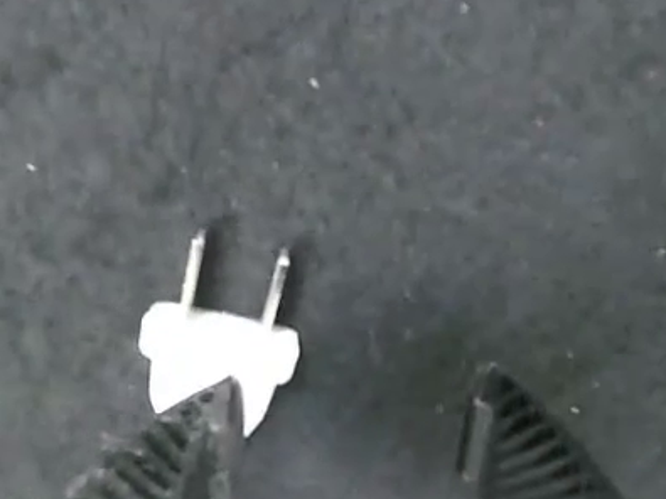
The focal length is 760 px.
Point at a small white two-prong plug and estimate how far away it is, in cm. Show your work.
Position in the image: (221, 348)
Edges: (147, 311), (299, 352)
Size in pixels = √((299 − 147)² + (352 − 311)²) = 157 px
Actual size ≈ 2.5 cm
Depth = focal length × actual size ÷ size in pixels = 760 × 2.5 ÷ 157 = 12.1 cm
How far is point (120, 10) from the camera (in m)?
0.106
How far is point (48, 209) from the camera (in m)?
0.117
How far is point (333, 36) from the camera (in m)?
0.108
